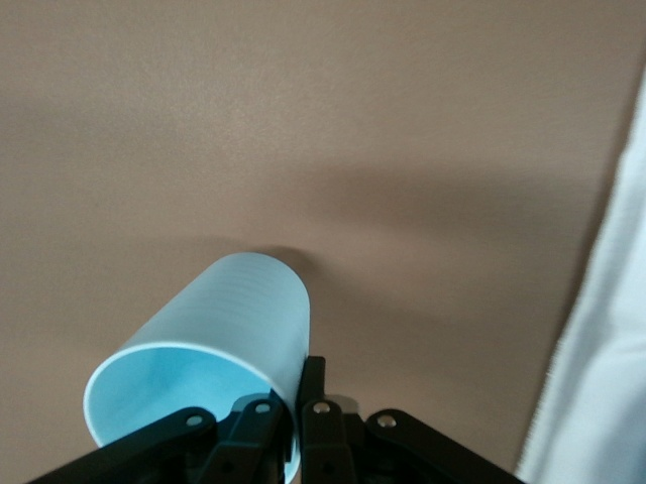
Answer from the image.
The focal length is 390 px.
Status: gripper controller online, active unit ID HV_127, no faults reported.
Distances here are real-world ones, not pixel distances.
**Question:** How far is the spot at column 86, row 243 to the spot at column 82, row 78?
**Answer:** roughly 9.0 centimetres

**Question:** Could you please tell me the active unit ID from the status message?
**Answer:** HV_127

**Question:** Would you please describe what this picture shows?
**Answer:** A black gripper holds a light blue cup by its rim above a plain brownish surface, with white fabric at the right edge.

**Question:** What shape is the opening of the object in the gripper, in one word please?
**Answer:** Round

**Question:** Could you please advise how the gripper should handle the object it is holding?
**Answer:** Grip the rim gently, without squeezing.

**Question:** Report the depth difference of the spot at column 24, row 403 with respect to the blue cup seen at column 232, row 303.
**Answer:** The gap is 11.3 centimetres.

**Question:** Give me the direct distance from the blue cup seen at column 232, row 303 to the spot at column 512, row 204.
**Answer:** Somewhere around 15.3 centimetres.

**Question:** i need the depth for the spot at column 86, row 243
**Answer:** The depth is 22.4 centimetres.

